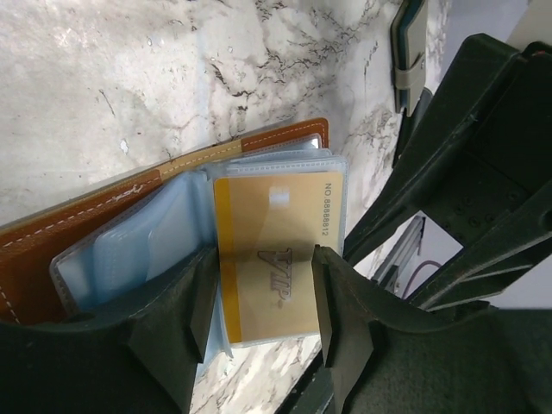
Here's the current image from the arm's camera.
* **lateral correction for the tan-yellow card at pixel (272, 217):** Right 4 mm
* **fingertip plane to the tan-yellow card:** 8 mm
